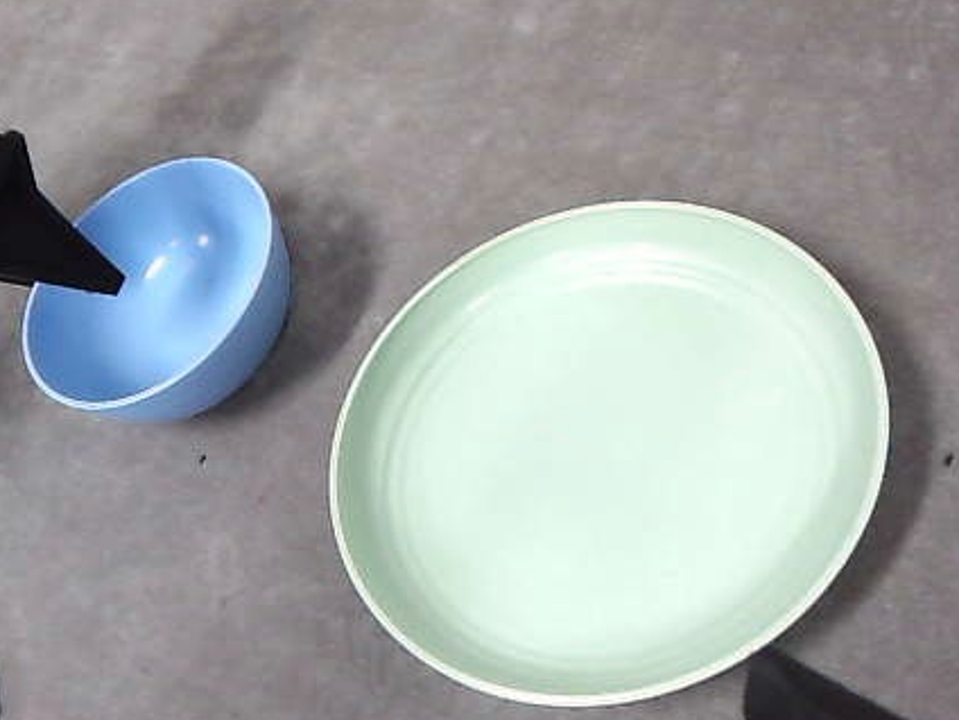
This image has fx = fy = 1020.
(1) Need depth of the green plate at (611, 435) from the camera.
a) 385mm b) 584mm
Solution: a
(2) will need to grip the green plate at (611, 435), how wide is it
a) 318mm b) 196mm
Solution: b
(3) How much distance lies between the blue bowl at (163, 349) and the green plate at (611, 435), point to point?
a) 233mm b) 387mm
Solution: a
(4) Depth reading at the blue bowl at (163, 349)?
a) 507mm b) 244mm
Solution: a
